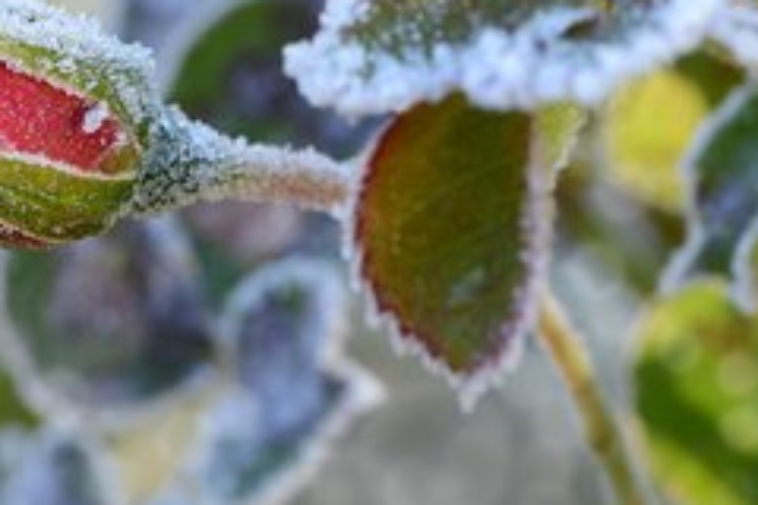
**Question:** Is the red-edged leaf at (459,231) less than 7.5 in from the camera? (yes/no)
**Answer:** no

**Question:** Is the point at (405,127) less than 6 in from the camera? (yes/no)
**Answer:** no

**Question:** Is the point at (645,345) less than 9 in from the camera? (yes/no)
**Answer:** no

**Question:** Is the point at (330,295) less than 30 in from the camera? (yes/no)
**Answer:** yes

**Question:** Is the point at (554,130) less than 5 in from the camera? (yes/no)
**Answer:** no

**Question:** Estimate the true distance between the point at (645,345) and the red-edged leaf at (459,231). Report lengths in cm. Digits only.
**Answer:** 12.5

